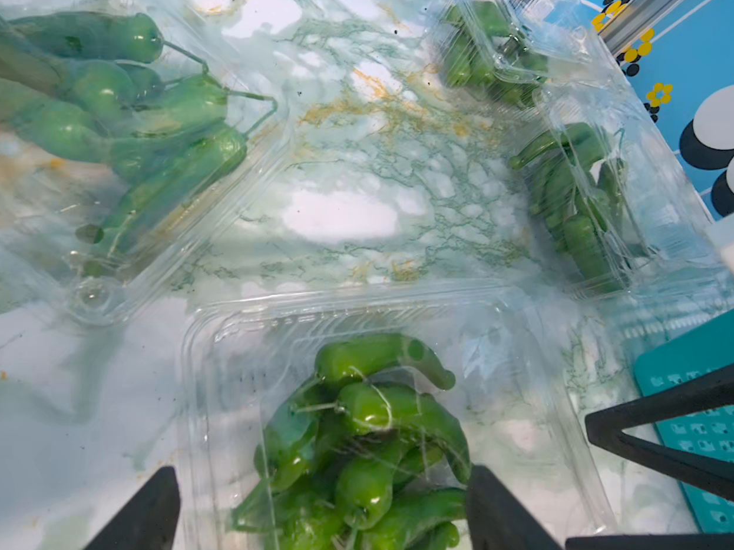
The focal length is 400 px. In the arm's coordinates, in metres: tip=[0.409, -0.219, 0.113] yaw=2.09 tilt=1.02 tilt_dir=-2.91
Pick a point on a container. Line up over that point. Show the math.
Container: at (251, 347)
Spot straight below the gripper: (222, 487)
Gap right in the image ≈ 0.009 m
Gap up in the image ≈ 0.060 m
Image right, in the arm's axes = (cos(yaw), sin(yaw)) = (cos(2.09), sin(2.09)) = (-0.496, 0.868)
Image up, in the arm's axes = (-sin(yaw), cos(yaw)) = (-0.868, -0.496)
Move = gap right × image right + gap up × image up = 0.009 × (-0.496, 0.868) + 0.060 × (-0.868, -0.496) = (-0.057, -0.022) m
Goal = tip + move = (0.409, -0.219) + (-0.057, -0.022) = (0.352, -0.241) m
Distance to move = √((-0.057)² + (-0.022)²) = 0.061 m
Lined up already (within 0.02 m)? 0.061 ≥ 0.02, so no
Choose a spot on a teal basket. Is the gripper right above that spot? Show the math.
Teal basket: at (726, 333)
Spot straight below the gripper: (222, 487)
Gap right in the image ≈ 0.303 m
Gap up in the image ≈ 0.081 m
Image right, in the arm's axes = (cos(yaw), sin(yaw)) = (cos(2.09), sin(2.09)) = (-0.496, 0.868)
Image up, in the arm's axes = (-sin(yaw), cos(yaw)) = (-0.868, -0.496)
Move = gap right × image right + gap up × image up = 0.303 × (-0.496, 0.868) + 0.081 × (-0.868, -0.496) = (-0.221, 0.223) m
Goal = tip + move = (0.409, -0.219) + (-0.221, 0.223) = (0.188, 0.004) m
Distance to move = √((-0.221)² + 0.223²) = 0.314 m
Lined up (within 0.02 m)? 0.314 ≥ 0.02, so no
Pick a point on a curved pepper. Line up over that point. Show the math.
Curved pepper: at (353, 360)
Spot straight below the gripper: (222, 487)
Gap right in the image ≈ 0.050 m
Gap up in the image ≈ 0.050 m
Image right, in the arm's axes = (cos(yaw), sin(yaw)) = (cos(2.09), sin(2.09)) = (-0.496, 0.868)
Image up, in the arm's axes = (-sin(yaw), cos(yaw)) = (-0.868, -0.496)
Move = gap right × image right + gap up × image up = 0.050 × (-0.496, 0.868) + 0.050 × (-0.868, -0.496) = (-0.068, 0.019) m
Goal = tip + move = (0.409, -0.219) + (-0.068, 0.019) = (0.341, -0.200) m
Distance to move = √((-0.068)² + 0.019²) = 0.071 m
Lined up already (within 0.02 m)? 0.071 ≥ 0.02, so no
